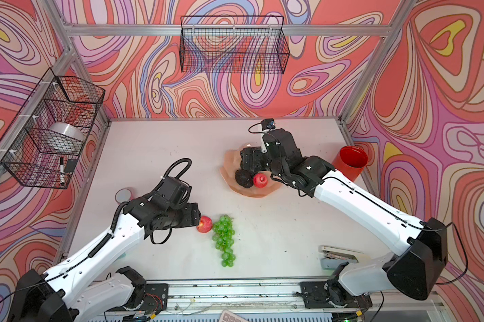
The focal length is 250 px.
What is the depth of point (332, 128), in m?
1.230
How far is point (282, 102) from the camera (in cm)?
121.9
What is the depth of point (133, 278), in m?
0.652
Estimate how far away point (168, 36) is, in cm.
96.4
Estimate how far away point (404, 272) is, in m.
0.433
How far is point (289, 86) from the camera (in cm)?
115.8
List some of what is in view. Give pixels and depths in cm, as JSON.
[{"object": "green grape bunch", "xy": [223, 228], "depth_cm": 82.2}, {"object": "silver tape roll", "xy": [62, 137], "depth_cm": 71.2}]
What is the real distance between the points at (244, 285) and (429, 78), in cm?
87.2
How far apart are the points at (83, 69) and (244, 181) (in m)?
0.796
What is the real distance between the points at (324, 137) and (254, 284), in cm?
73.0
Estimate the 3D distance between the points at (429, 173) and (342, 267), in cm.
42.4
